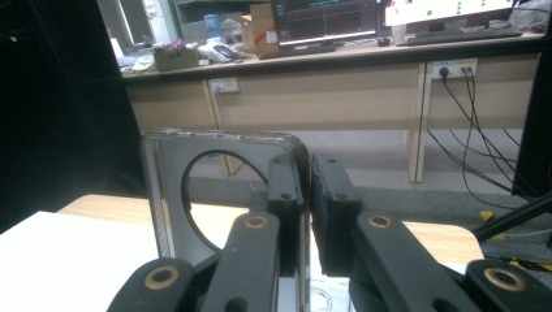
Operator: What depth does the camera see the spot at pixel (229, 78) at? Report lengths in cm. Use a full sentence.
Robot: The distance between the lens and the spot at pixel (229, 78) is 167.4 cm.
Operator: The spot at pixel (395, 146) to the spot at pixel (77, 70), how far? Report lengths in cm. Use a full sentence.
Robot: The actual distance between the spot at pixel (395, 146) and the spot at pixel (77, 70) is close to 200.7 cm.
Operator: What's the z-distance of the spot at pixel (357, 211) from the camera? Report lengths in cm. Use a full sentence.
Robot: The camera is separated from the spot at pixel (357, 211) by 7.4 cm.
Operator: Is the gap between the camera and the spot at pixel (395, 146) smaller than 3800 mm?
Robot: yes
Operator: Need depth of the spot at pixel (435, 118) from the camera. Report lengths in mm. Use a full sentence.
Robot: The range from the camera to the spot at pixel (435, 118) is 1426 mm.
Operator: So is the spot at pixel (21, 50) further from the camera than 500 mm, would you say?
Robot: yes
